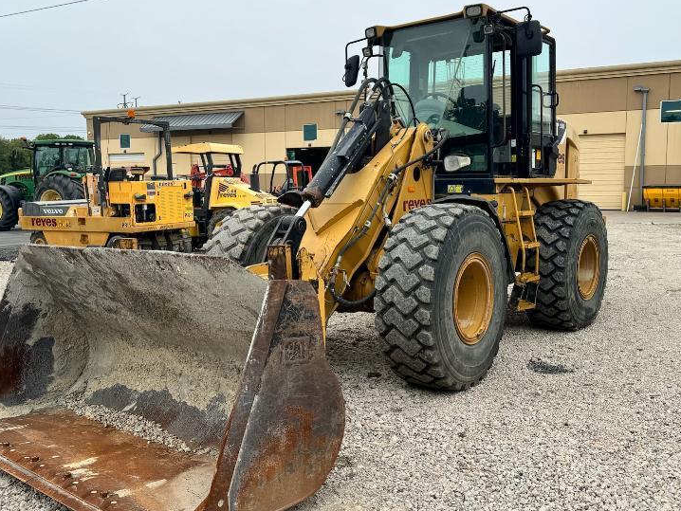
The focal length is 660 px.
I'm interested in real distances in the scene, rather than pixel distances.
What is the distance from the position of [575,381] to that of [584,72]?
27.2 m

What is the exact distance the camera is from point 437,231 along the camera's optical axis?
4.10m

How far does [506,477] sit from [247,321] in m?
1.48

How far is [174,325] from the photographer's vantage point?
3661mm

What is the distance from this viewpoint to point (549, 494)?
3.02 meters

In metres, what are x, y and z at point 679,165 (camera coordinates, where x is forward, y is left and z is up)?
(27.67, -14.35, 3.81)

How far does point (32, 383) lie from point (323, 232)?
198 centimetres

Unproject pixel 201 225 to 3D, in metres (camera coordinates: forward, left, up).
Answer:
(12.79, 2.70, 0.59)

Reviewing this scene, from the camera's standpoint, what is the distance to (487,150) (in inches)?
207

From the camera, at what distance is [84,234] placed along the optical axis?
429 inches

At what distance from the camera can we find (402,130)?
5.00m

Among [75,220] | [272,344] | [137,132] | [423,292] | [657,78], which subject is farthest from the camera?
[137,132]

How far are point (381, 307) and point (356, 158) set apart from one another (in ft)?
3.73

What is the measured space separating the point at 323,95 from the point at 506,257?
2910cm

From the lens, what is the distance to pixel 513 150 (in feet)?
18.4

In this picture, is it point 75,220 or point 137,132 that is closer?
point 75,220

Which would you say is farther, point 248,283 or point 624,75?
point 624,75

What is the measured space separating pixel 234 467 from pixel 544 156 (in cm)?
464

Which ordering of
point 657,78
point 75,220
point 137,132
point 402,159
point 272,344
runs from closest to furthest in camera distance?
point 272,344 < point 402,159 < point 75,220 < point 657,78 < point 137,132

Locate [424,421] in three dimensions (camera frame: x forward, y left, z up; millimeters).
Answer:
(3903, -500, -987)

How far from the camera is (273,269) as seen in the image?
3.16 meters

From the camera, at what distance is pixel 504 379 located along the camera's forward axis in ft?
15.5
